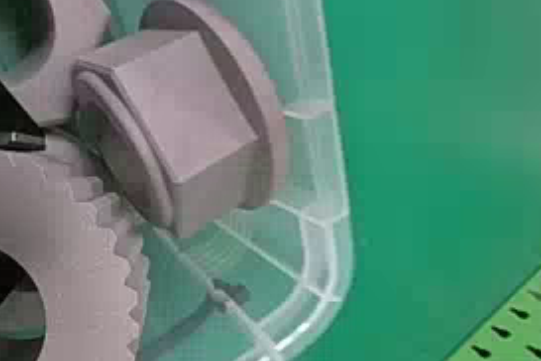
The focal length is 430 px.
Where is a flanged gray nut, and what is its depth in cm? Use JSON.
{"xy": [181, 116], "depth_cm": 15.2}
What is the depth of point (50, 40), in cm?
18.8
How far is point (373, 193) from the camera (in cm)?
42.0
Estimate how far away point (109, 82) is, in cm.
15.1
